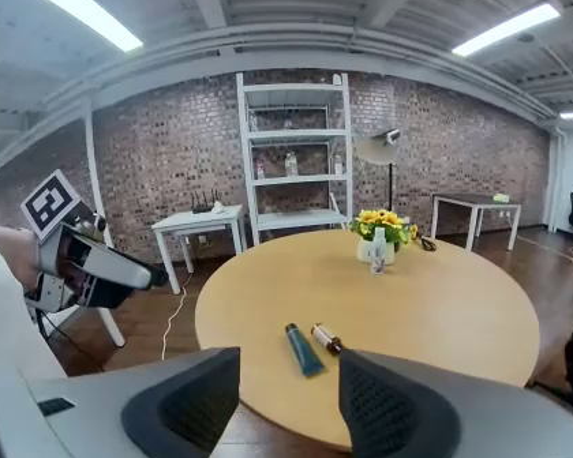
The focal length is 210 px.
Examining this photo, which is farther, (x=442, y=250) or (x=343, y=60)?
(x=343, y=60)

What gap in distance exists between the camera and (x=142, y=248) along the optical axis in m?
2.626

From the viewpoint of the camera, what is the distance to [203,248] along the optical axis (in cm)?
267.5

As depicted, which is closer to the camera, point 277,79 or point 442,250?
point 442,250

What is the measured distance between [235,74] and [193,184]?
1.473 metres

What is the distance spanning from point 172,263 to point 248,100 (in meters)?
2.325

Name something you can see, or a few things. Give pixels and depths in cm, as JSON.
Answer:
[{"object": "tube", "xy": [303, 350], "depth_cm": 31.7}]

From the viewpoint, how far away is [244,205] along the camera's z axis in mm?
2597

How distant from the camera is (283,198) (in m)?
2.593

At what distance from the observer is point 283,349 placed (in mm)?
343

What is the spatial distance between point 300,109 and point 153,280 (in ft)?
8.716

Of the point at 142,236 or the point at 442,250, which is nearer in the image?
the point at 442,250

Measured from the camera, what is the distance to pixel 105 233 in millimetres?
2366

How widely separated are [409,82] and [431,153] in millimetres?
1076

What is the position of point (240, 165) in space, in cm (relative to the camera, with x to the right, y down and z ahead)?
(-56.3, -78.6, 248.1)

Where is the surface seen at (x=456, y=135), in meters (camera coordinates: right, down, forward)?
(2.636, -1.533, 2.541)

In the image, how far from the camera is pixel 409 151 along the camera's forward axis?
2.566 m

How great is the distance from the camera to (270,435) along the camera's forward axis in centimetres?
67.1
